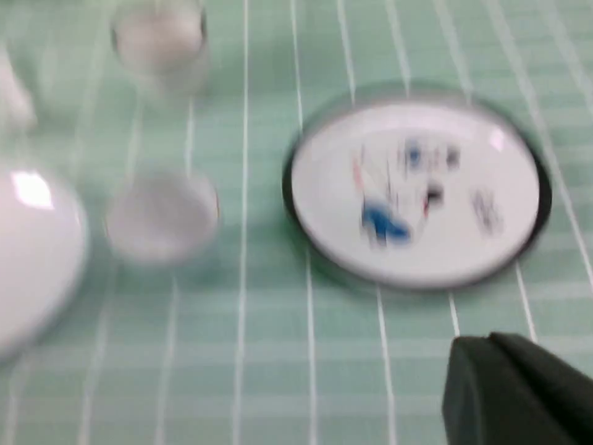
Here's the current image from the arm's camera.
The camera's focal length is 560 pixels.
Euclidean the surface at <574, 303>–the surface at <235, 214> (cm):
25.1
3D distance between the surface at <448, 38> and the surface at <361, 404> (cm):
37.0
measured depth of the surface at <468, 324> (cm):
38.0
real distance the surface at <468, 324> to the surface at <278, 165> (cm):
19.7
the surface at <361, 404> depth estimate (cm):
35.3
